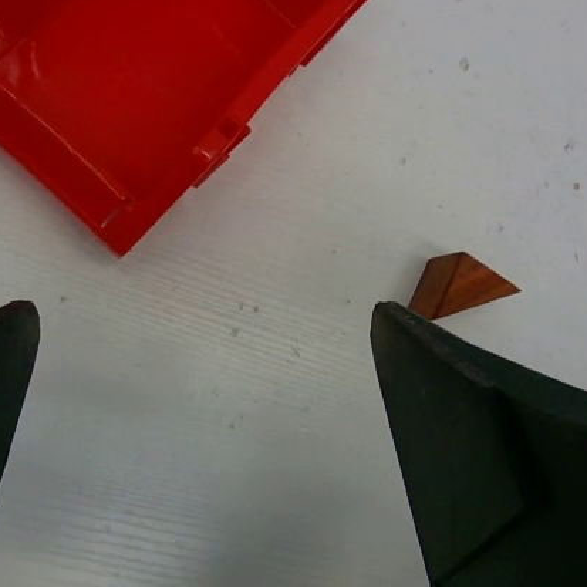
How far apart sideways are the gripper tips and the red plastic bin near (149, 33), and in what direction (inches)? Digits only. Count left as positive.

1.3

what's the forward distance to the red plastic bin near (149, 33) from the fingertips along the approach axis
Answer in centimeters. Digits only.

19.5

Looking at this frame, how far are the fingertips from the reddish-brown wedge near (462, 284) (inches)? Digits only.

7.5

